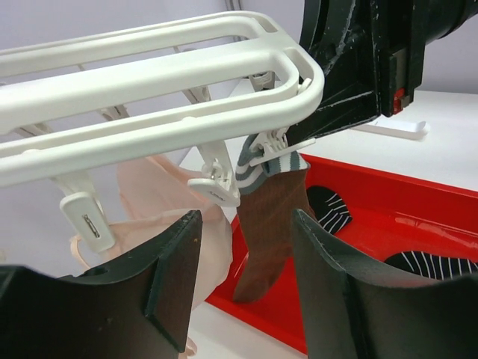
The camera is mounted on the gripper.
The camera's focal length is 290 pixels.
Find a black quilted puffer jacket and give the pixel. I don't see the black quilted puffer jacket anywhere in the frame.
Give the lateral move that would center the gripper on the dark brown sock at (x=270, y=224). right by 2.5 cm
